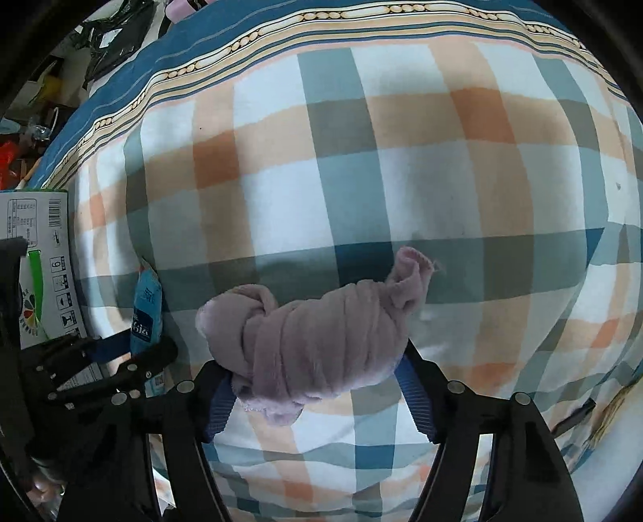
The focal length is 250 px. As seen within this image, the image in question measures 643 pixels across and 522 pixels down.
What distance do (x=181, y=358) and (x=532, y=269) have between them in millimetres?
210

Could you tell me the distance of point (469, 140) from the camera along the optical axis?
0.08m

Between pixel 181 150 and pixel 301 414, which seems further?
pixel 301 414

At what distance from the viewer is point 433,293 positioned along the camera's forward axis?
4.16 inches

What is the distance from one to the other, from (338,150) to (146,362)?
151mm

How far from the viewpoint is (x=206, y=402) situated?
70 mm

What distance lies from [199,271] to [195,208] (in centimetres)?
3.4

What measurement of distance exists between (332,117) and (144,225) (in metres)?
0.12

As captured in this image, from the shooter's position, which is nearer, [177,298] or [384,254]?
[384,254]

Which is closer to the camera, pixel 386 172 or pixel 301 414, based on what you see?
pixel 386 172

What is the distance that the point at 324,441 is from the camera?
139mm

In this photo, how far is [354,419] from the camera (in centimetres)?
13.1

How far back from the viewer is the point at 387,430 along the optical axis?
0.431 ft

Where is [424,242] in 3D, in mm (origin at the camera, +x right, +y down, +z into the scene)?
(45, -13, 100)

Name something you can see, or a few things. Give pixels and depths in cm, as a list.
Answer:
- purple rolled cloth [314,337]: 8.7 cm

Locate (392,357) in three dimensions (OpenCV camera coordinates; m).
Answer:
(0.028, 0.032, 0.089)

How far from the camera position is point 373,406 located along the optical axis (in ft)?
0.42

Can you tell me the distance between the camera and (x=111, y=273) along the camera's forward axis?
13.7 centimetres
